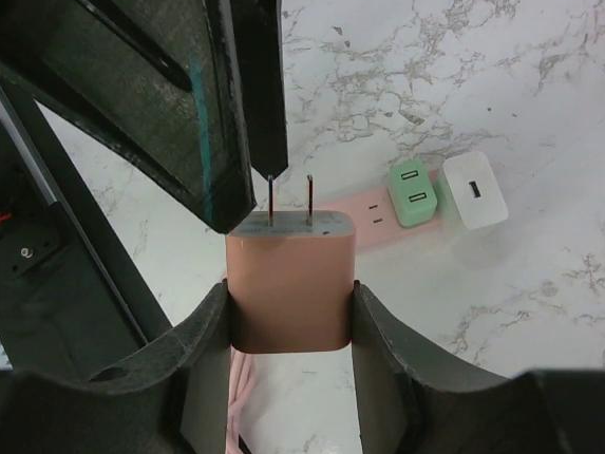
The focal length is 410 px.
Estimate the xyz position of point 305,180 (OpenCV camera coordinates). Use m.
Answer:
(0.003, -0.045, 0.396)

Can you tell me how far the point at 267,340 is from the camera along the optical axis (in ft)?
0.432

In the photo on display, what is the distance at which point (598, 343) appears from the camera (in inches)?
12.74

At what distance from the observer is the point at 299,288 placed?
0.128 meters

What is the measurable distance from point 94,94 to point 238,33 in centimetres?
8.2

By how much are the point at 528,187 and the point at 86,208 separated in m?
0.431

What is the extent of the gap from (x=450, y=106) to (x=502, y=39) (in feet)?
0.286

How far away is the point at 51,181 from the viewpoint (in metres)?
0.442

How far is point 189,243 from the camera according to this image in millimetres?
398

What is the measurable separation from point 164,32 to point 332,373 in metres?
0.311

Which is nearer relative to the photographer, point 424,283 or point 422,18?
point 424,283

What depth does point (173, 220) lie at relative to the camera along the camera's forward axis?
407 mm

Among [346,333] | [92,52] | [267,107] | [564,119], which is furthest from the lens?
[564,119]

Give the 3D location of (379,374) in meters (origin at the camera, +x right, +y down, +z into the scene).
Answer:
(0.018, 0.034, 0.093)

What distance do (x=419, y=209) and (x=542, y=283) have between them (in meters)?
0.136

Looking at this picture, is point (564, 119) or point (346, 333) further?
point (564, 119)

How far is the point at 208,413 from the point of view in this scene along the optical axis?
0.313 feet

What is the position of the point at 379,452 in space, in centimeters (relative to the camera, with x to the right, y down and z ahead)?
(1.8, 5.3, 9.5)

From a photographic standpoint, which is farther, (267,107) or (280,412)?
(280,412)

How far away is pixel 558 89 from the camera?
1.255ft

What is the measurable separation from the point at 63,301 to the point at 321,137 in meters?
0.298

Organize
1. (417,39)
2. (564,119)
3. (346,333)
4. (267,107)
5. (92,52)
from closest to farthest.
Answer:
(92,52)
(346,333)
(267,107)
(564,119)
(417,39)

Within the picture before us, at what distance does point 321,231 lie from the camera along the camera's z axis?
0.127m
